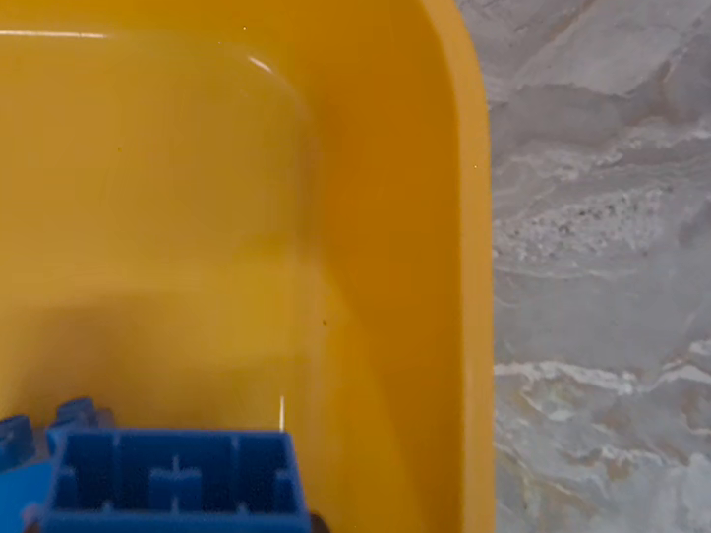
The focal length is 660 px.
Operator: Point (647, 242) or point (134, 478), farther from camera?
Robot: Point (647, 242).
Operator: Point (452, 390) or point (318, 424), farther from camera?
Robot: Point (318, 424).
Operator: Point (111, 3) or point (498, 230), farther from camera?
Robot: Point (498, 230).
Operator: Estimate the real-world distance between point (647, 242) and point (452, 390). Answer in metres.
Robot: 0.106m.
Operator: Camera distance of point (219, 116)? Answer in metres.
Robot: 0.172m.
